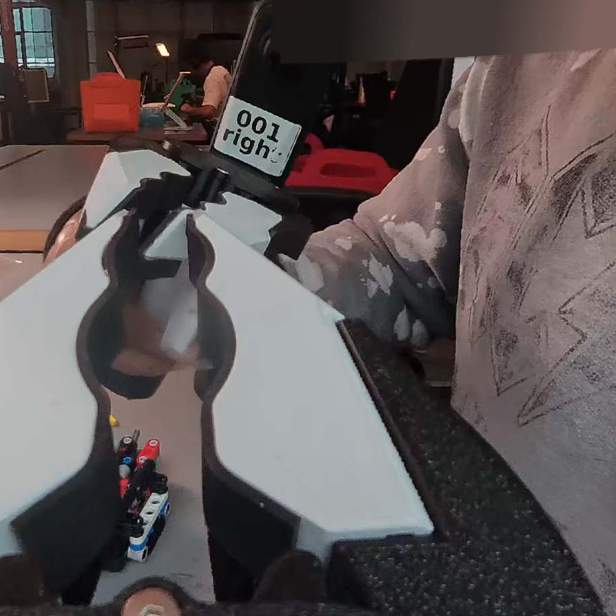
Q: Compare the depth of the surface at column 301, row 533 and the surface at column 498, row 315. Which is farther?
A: the surface at column 498, row 315
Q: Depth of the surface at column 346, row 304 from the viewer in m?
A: around 0.446 m
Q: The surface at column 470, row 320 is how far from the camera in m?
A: around 0.348 m
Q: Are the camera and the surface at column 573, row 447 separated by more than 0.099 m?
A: yes
